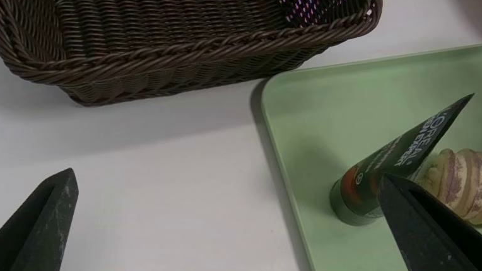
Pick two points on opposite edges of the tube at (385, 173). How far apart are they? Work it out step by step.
Physical size: about 13.4 cm
Edges: (338, 217), (472, 95)
Apparent size = sqrt((472 - 338)^2 + (217 - 95)^2) = 181 px
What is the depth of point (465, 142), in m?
0.393
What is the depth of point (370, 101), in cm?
40.2
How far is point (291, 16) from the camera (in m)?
0.415
